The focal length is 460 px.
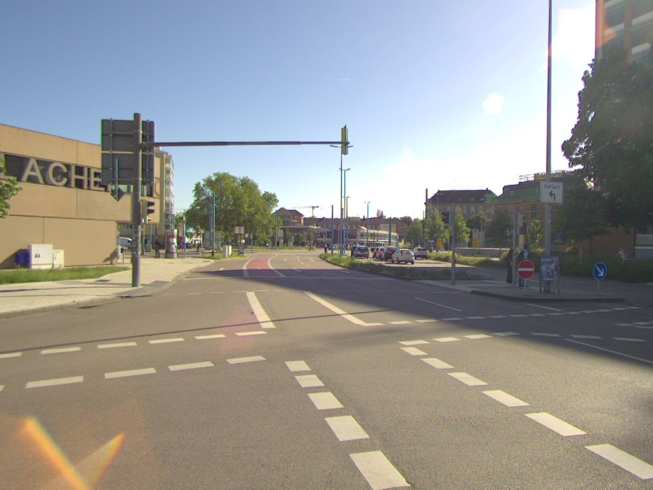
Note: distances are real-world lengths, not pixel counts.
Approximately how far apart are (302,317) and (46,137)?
25.2 metres

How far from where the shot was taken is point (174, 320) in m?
8.93

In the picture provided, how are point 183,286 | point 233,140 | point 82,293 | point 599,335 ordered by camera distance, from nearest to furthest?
point 599,335 < point 82,293 < point 183,286 < point 233,140

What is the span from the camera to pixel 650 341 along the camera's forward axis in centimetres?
755

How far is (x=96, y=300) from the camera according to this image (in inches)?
483

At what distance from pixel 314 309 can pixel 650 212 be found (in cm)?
3023

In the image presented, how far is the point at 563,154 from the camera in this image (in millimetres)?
36711

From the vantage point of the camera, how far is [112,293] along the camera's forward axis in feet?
44.5

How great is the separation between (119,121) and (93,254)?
15381 millimetres

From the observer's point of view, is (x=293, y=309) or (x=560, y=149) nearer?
(x=293, y=309)

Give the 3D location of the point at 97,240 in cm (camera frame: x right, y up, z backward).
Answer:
(-1484, 31, -3033)

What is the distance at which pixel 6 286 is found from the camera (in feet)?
49.8

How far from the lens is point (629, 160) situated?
1192 inches

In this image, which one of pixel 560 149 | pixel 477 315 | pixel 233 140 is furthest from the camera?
pixel 560 149

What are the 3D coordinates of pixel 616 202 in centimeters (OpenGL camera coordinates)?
(2175, 308, -3334)

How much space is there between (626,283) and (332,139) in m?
15.7

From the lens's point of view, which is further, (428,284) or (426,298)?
(428,284)

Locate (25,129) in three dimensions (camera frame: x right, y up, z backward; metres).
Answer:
(-16.86, 6.25, -26.31)

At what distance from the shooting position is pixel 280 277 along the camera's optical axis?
766 inches

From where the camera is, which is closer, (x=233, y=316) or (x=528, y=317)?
(x=233, y=316)

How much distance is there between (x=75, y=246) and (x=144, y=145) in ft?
48.1

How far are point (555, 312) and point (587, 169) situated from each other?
2994 centimetres

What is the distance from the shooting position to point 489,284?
18377 mm
